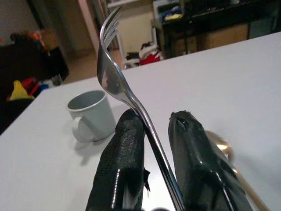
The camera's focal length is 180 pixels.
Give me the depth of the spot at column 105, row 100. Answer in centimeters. 33.6
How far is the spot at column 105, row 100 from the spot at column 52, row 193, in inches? 6.8
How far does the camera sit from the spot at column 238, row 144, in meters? 0.274
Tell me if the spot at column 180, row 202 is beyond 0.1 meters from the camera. no
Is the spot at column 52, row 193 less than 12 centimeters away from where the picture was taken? no
